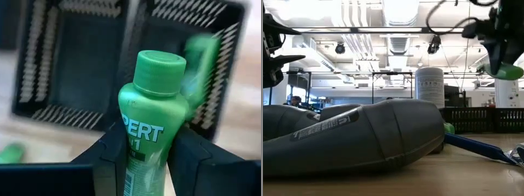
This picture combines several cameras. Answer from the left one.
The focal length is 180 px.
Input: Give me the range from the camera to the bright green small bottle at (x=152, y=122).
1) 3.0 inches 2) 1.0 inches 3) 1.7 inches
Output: 1
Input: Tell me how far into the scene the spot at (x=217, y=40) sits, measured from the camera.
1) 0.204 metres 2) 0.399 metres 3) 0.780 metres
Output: 1
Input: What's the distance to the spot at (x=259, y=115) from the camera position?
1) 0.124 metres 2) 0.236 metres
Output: 2
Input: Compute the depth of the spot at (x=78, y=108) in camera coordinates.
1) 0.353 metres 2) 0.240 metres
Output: 2
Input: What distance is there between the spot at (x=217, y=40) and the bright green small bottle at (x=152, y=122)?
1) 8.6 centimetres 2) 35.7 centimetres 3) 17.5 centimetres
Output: 3
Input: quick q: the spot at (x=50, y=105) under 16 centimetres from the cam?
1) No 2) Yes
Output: 1
